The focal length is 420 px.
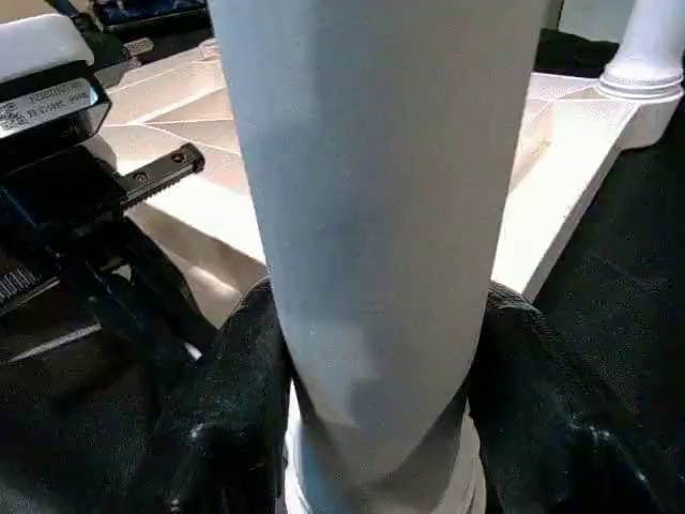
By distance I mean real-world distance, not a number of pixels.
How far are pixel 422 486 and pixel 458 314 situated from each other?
5.0cm

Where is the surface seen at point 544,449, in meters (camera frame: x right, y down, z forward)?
(0.033, 0.031, 0.068)

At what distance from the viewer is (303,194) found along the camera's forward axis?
5.8 cm

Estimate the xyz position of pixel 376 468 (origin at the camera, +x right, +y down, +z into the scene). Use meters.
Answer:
(0.008, 0.045, 0.092)

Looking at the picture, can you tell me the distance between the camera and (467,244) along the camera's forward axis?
6.4 cm

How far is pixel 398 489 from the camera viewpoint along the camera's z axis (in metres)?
0.096

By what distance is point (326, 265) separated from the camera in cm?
6.4

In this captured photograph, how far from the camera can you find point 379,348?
2.85 inches

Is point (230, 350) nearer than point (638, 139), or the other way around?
point (230, 350)

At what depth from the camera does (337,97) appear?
0.161 ft

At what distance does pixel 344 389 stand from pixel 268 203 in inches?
1.51

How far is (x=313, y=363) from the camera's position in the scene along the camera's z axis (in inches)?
3.10

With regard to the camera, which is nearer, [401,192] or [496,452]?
[401,192]

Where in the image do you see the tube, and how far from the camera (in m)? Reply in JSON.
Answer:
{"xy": [375, 215], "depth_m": 0.057}

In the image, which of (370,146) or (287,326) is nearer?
(370,146)

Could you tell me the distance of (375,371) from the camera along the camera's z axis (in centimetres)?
7.5

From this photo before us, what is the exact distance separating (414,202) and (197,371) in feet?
0.151

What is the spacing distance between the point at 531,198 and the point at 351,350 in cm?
26.4
